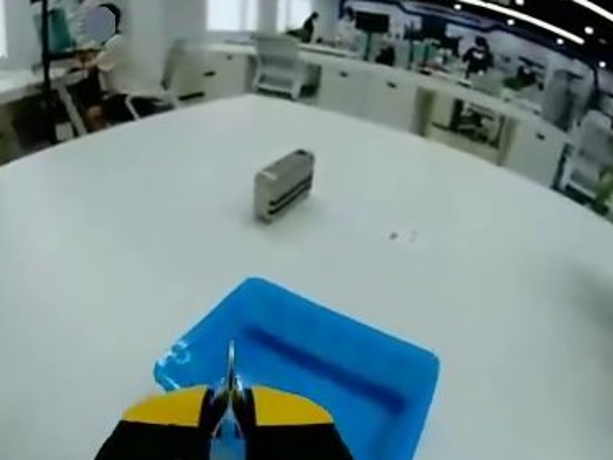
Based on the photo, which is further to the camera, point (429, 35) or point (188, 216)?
point (429, 35)

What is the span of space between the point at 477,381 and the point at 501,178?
0.633 meters

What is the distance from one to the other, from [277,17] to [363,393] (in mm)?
6687

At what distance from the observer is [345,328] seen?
0.260 m

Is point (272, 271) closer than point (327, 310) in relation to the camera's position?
No

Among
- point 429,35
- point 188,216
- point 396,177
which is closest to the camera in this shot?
point 188,216

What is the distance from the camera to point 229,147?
2.196ft

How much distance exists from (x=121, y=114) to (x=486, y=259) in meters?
2.057

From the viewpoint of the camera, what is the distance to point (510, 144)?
2219mm

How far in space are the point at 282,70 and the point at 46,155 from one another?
8.321 ft

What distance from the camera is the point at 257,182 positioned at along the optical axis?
1.411ft

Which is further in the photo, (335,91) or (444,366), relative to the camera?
(335,91)

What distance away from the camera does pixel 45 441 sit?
163 millimetres

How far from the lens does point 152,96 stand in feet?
6.087

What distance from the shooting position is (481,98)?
2588 millimetres

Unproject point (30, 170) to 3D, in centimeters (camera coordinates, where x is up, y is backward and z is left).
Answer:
(11.1, -49.1, 50.4)

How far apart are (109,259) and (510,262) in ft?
1.766

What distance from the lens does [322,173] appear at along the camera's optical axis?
610mm

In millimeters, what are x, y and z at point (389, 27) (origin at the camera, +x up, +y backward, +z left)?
(3109, -4744, -1480)

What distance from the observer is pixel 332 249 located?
0.426 m

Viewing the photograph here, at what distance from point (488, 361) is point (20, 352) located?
44.1 centimetres

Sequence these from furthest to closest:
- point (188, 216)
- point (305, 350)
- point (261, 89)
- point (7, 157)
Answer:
1. point (261, 89)
2. point (7, 157)
3. point (188, 216)
4. point (305, 350)

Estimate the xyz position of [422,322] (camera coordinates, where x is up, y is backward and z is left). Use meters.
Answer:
(-0.094, -0.342, -0.124)
